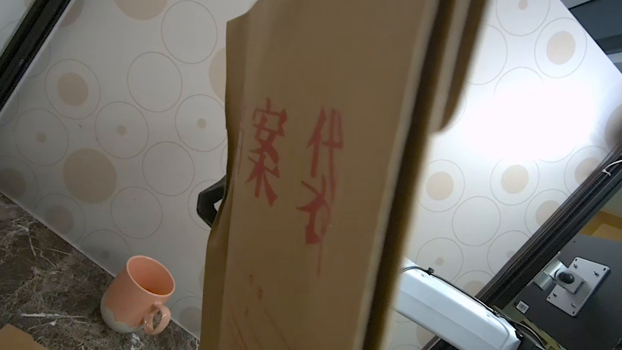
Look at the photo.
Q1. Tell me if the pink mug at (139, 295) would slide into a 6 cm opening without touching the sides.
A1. No

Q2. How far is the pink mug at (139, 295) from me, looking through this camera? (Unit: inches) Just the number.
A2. 21.5

